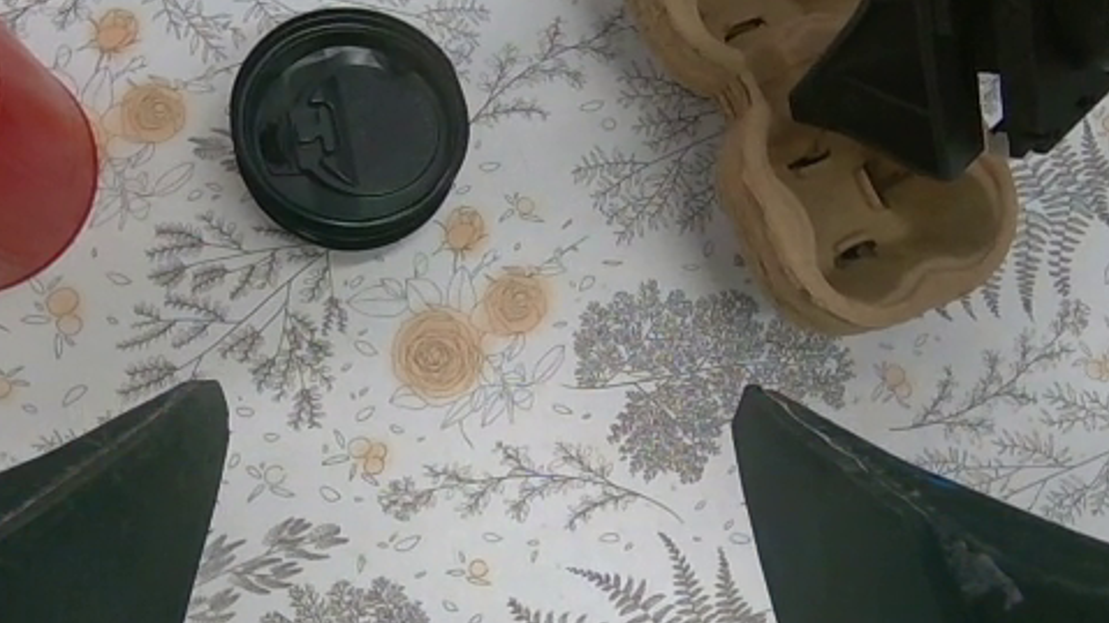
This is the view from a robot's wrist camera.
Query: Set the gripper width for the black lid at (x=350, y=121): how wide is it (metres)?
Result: 0.092 metres
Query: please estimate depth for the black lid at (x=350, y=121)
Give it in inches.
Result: 14.4 inches
